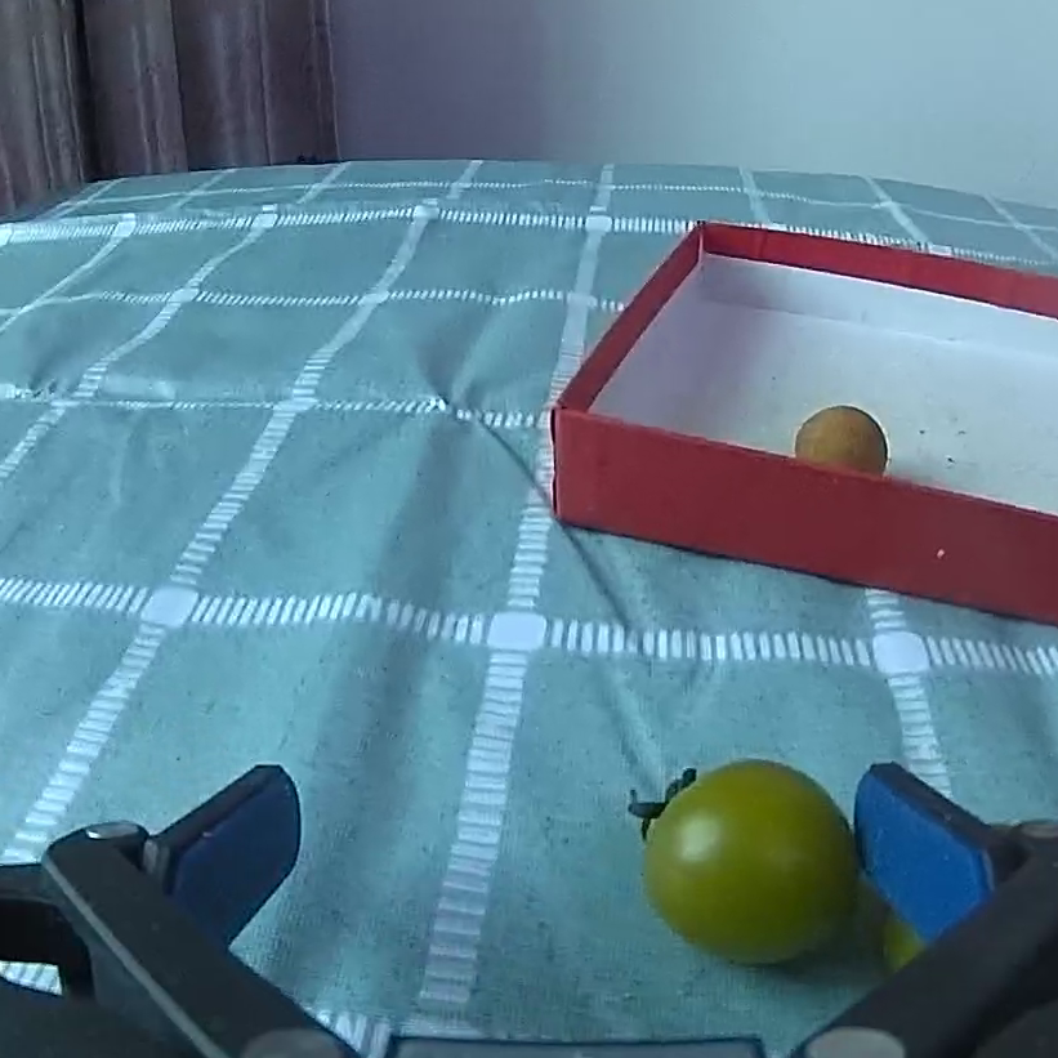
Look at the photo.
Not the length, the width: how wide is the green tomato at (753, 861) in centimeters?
3.4 centimetres.
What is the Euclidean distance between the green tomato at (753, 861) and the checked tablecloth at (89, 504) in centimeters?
22.1 centimetres.
